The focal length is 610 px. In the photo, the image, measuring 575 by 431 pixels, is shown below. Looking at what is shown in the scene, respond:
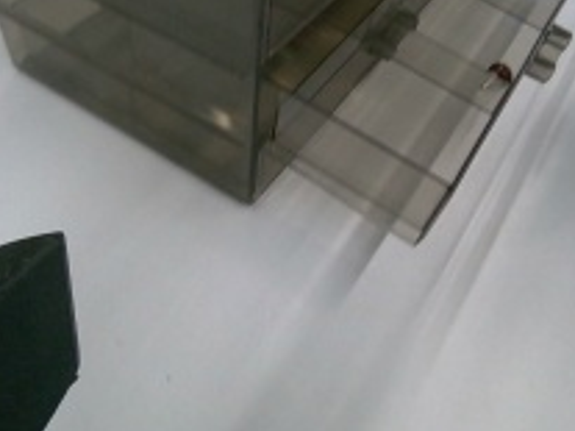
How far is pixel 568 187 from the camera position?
278 mm

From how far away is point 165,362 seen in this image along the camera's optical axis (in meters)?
0.21

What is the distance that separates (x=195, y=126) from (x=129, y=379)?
95mm

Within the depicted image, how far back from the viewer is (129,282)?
23.1 centimetres

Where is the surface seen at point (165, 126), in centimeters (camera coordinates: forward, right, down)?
(24.5, -4.9, -3.6)

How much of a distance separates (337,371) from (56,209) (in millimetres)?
128

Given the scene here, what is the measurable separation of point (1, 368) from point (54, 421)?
14.2cm

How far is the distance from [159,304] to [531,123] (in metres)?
0.20

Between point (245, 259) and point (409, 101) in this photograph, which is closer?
point (245, 259)

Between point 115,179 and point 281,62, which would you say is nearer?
point 281,62

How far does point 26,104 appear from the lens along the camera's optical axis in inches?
10.78

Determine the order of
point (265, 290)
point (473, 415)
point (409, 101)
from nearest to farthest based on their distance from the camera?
point (473, 415) → point (265, 290) → point (409, 101)

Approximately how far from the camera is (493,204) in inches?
10.55

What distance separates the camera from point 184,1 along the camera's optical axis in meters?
0.19

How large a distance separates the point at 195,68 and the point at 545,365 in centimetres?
17.0

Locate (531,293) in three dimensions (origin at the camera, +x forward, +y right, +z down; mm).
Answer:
(244, 101, 32)

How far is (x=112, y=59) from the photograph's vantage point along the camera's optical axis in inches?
9.15

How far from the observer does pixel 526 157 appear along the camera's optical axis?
0.29 meters

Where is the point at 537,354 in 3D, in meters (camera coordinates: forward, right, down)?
(0.229, 0.097, 0.054)

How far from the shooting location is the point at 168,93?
8.95 inches

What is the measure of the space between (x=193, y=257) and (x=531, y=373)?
13.8 cm

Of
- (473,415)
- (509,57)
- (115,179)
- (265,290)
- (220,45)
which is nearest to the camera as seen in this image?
(220,45)

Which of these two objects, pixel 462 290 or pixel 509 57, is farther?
pixel 509 57
